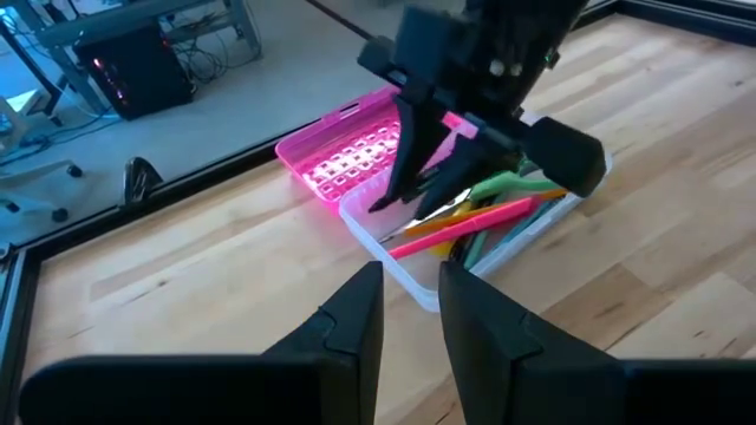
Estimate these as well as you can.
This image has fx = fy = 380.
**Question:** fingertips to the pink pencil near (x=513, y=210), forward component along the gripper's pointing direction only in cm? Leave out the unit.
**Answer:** 20.4

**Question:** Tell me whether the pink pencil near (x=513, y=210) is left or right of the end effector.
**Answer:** right

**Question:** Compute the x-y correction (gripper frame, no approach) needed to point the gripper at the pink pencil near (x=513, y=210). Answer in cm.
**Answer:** 9.9 to the right / 4.9 down

